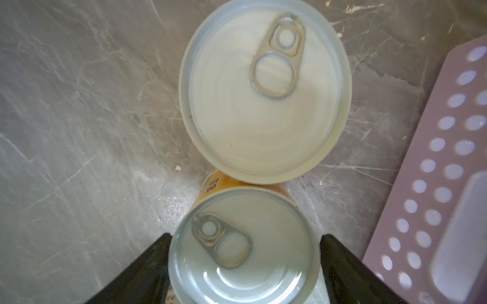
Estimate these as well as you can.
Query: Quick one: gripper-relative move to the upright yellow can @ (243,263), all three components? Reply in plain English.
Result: Head 0 centimetres left, 0 centimetres down and 1 centimetre back.
